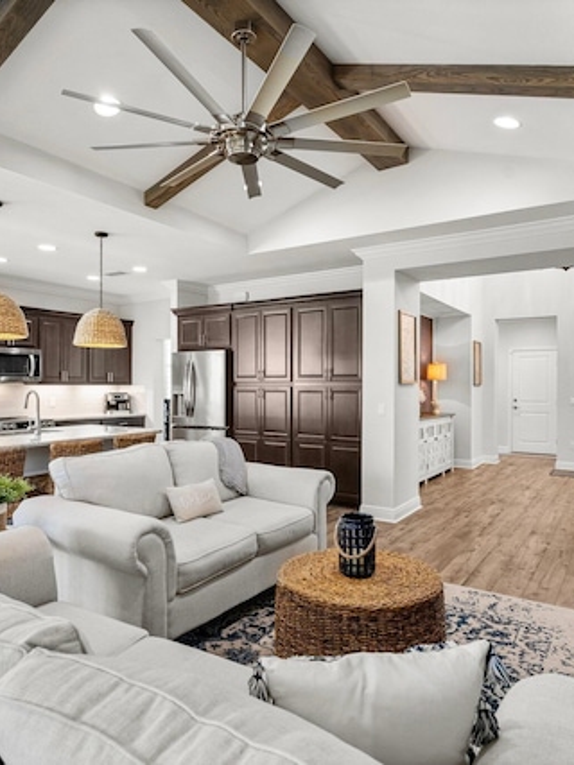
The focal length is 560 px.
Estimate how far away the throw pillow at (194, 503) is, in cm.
335.3
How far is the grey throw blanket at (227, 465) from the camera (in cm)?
386.5
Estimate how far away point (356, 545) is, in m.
2.361
